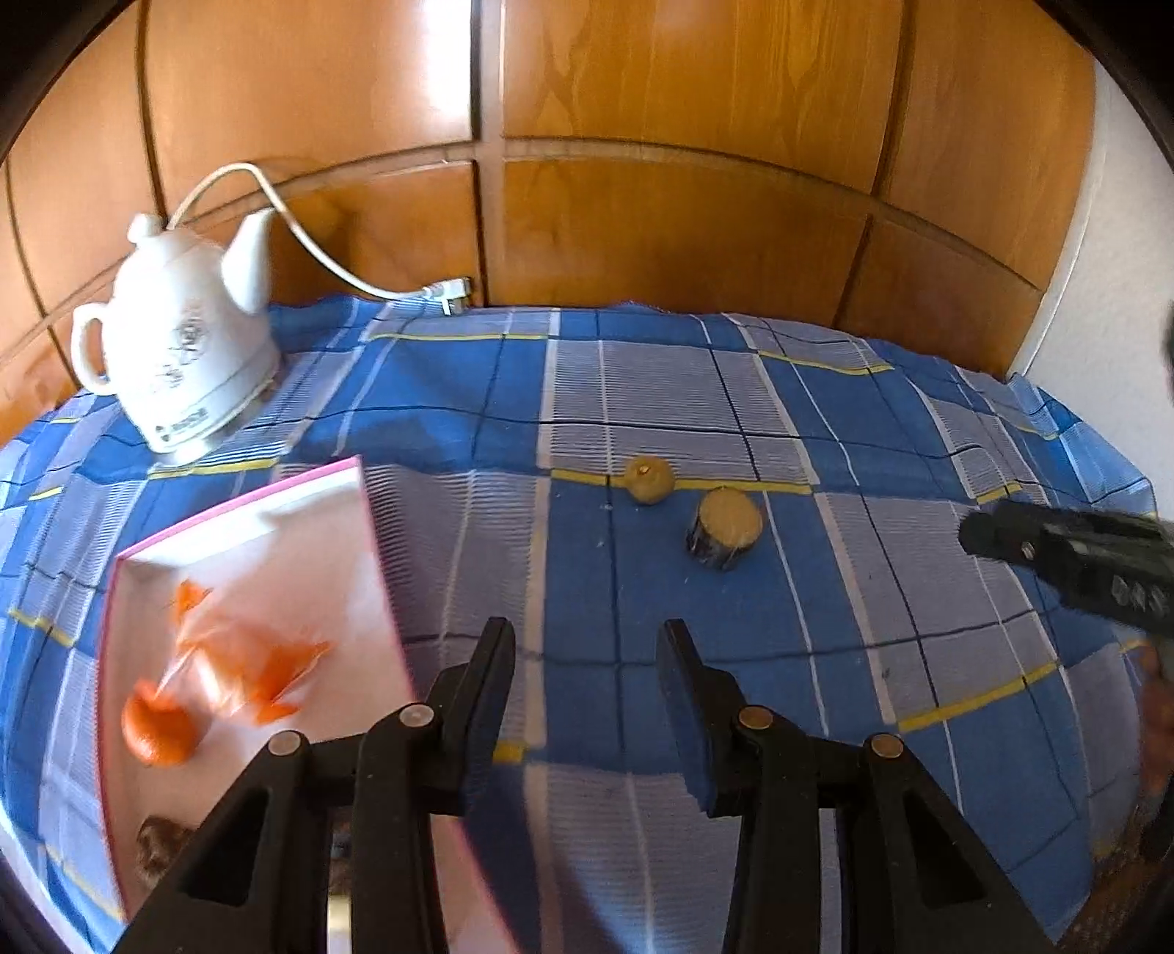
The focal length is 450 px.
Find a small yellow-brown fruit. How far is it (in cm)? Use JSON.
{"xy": [649, 481], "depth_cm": 23.7}
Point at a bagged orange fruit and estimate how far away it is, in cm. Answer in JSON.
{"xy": [233, 662], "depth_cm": 12.4}
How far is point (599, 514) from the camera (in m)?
0.241
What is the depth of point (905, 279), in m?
0.365
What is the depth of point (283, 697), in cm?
14.3
